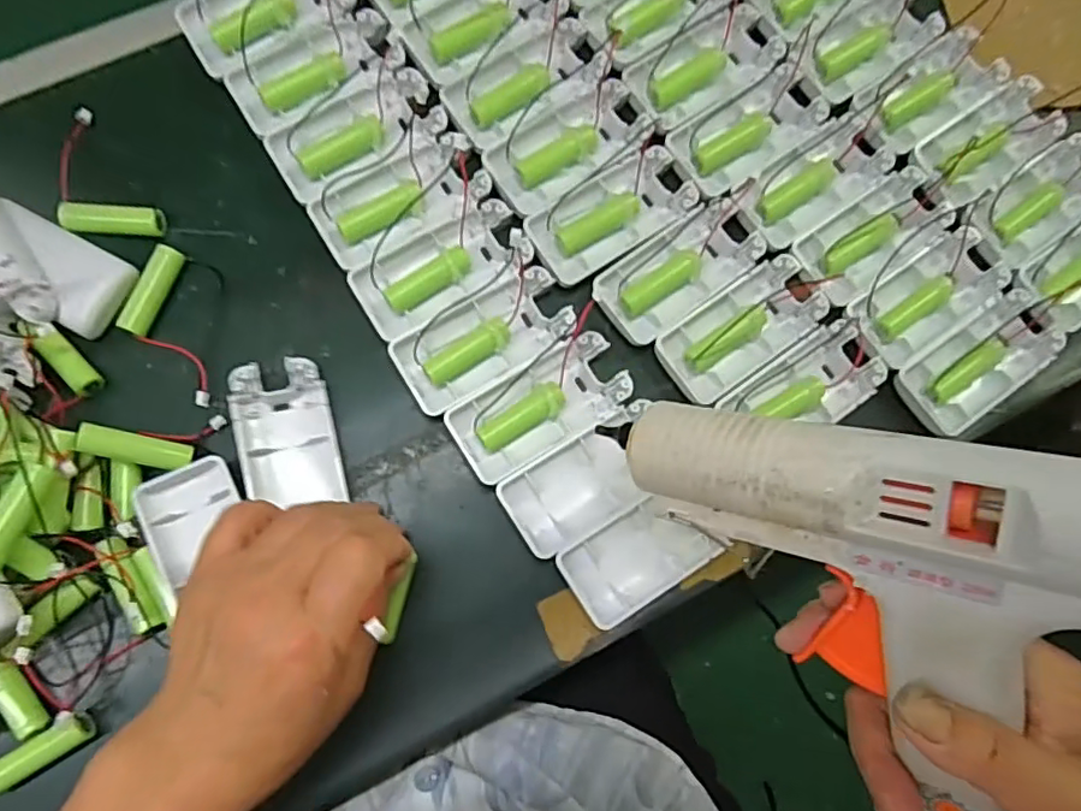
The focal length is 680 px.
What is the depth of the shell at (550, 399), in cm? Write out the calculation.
Endpoints: (472, 471), (628, 372)
Physical size ≈ 9.7 cm
Apparent size = √((628 − 472)² + (471 − 372)²) = 185 px
Depth = focal length × physical size ÷ apparent size = 680 × 9.7 ÷ 185 = 35.7 cm
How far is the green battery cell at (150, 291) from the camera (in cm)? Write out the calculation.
Endpoints: (174, 248), (129, 333)
Physical size ≈ 5.1 cm
Apparent size = √((174 − 129)² + (333 − 248)²) = 96 px
Depth = focal length × physical size ÷ apparent size = 680 × 5.1 ÷ 96 = 36.1 cm
